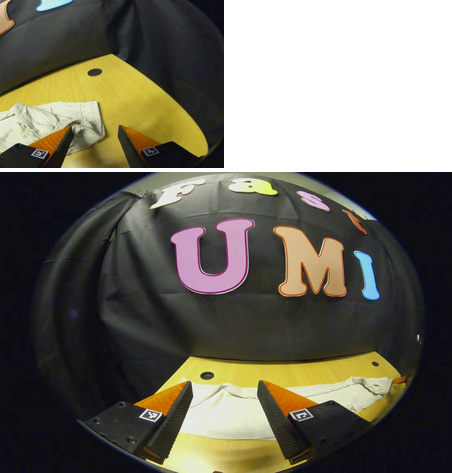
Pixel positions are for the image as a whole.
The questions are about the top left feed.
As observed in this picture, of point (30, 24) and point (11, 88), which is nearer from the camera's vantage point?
point (30, 24)

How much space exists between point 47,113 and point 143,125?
0.705ft

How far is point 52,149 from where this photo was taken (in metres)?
0.064

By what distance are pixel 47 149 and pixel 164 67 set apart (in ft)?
1.978

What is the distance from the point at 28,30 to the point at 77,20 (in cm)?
21.8

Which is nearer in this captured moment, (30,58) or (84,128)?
(84,128)

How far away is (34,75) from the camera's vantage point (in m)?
0.357

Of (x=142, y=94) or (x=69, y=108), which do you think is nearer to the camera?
(x=69, y=108)

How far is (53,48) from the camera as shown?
0.334 meters

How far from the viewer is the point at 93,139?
13.9cm

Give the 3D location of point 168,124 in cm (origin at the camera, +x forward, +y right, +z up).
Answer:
(16.9, 12.9, -9.4)

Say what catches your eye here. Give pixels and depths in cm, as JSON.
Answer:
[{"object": "cream-white crumpled cotton trousers", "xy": [35, 123], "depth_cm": 14.4}, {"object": "gathered elastic waist", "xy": [81, 124], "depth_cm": 14.7}, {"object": "yellow wooden tabletop", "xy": [129, 97], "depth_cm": 24.4}]

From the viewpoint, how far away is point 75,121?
0.146 metres

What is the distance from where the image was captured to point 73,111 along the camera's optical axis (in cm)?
20.5

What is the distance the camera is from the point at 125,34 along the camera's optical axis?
0.459m

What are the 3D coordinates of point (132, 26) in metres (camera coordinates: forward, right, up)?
(0.446, 0.135, 0.360)

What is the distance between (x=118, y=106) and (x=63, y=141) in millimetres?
157

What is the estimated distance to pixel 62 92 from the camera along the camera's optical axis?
11.12 inches
